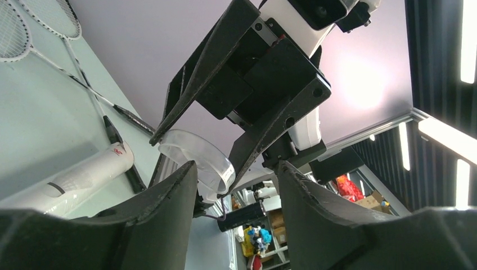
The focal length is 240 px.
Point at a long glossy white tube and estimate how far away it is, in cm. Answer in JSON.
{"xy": [53, 197], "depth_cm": 32.5}
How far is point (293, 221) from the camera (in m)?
0.105
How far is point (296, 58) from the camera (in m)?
0.196
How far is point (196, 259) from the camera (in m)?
0.751
